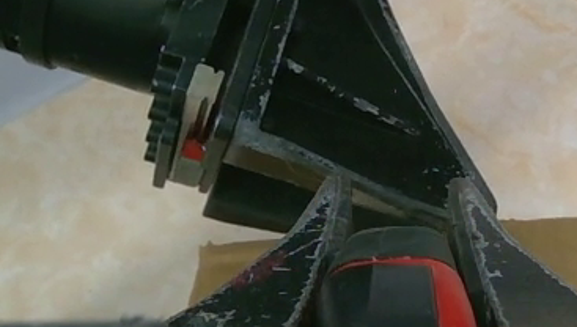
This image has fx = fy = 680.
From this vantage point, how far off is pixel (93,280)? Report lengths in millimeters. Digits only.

480

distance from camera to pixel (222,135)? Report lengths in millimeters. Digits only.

172

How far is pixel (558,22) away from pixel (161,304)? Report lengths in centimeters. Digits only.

37.6

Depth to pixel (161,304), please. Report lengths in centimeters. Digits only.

46.0

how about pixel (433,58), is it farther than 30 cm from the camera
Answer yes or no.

yes

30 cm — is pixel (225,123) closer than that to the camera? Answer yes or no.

yes

